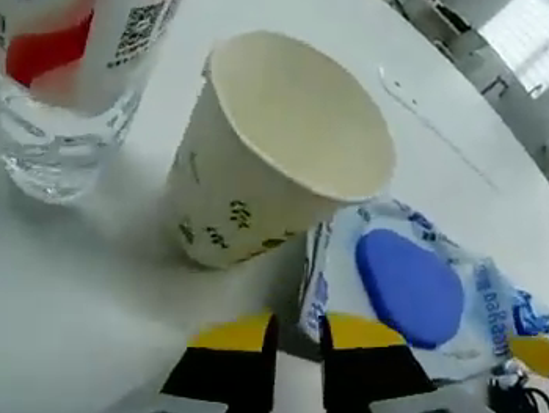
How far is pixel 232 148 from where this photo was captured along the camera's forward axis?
0.077m

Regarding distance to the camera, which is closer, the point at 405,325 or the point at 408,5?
the point at 405,325

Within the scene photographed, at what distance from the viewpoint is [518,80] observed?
2.776 meters

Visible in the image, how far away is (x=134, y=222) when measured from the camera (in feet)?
0.439

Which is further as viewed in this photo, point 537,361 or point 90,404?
point 537,361

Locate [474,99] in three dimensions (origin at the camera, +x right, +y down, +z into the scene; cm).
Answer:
(54.8, -28.2, 75.9)

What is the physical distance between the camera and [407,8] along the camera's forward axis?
2.988 metres

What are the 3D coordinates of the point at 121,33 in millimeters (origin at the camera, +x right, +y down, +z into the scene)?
(-34, -36, 59)

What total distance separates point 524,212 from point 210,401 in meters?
0.684

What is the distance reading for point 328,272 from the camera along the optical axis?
0.171 m

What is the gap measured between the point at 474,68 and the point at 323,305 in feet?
11.570

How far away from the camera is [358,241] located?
0.194m

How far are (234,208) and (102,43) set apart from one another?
0.056m

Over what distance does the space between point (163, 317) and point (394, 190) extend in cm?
20.8

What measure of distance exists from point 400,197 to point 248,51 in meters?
0.201

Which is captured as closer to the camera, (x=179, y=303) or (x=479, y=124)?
(x=179, y=303)

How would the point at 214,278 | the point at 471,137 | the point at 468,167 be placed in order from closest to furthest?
the point at 214,278 → the point at 468,167 → the point at 471,137

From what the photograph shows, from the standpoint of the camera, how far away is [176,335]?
0.397ft

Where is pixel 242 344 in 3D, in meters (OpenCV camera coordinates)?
(-0.010, 0.041, 0.092)

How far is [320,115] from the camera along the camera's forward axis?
0.400ft

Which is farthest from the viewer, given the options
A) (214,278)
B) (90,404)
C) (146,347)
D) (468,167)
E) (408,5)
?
(408,5)

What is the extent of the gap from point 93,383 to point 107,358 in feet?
0.039

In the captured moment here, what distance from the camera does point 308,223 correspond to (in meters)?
0.098
